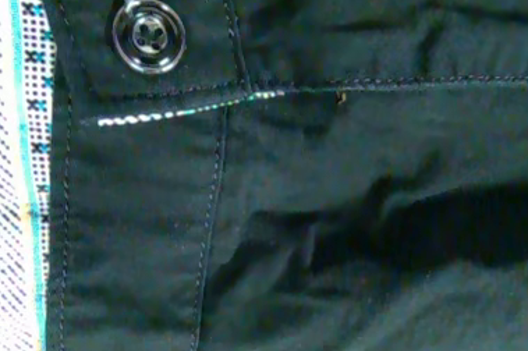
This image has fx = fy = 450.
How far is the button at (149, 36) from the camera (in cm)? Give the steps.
Physical size ≈ 1.7 cm
Opposite edges: (113, 36), (184, 36)
Size in the image = 184 − 113 = 71 px
Distance = focal length × physical size ÷ size in the image = 450 × 1.7 ÷ 71 = 10.8 cm
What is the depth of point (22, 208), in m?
0.113
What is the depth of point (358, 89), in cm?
13.5
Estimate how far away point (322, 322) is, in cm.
15.0
